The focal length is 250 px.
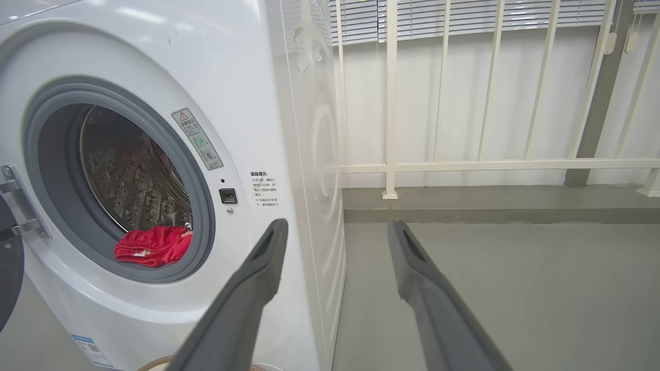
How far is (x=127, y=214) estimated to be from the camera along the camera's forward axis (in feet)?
1.942

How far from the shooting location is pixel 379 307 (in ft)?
2.263

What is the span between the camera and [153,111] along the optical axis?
0.313 metres

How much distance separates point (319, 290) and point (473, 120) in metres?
0.960

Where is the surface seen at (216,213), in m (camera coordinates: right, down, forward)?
(-0.163, 0.042, 0.361)

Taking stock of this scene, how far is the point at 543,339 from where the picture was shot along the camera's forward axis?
549 millimetres

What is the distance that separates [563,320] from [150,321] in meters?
0.916

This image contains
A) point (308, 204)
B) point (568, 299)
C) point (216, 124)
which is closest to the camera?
point (216, 124)

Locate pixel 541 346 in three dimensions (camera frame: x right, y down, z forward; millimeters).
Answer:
(476, 363, 538)

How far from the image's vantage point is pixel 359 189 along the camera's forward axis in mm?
1301

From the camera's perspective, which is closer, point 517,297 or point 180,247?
point 180,247

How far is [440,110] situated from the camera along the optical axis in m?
1.024

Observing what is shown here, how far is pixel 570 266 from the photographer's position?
742 mm

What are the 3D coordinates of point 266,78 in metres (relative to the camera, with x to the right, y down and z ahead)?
(-0.066, -0.111, 0.262)

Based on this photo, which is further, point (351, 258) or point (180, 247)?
point (351, 258)

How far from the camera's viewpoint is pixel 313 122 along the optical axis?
40.0 centimetres

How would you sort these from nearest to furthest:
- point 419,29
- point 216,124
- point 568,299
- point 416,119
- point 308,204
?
point 216,124 → point 308,204 → point 568,299 → point 419,29 → point 416,119

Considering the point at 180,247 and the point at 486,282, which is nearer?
the point at 180,247

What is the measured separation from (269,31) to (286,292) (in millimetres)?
337

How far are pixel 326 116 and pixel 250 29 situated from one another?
25.5 centimetres

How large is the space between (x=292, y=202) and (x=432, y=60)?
93.2 cm

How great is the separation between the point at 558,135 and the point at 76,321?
1616 millimetres

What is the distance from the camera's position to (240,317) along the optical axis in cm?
6.1
